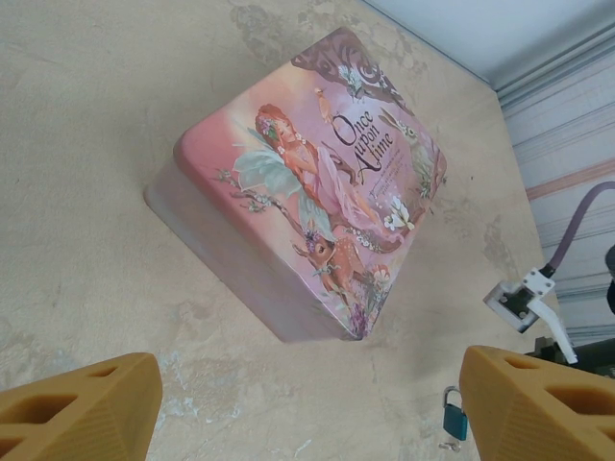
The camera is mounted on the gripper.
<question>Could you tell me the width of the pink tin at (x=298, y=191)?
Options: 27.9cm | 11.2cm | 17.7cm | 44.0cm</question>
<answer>17.7cm</answer>
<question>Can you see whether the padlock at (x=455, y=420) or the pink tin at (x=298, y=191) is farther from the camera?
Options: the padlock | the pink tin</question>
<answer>the padlock</answer>
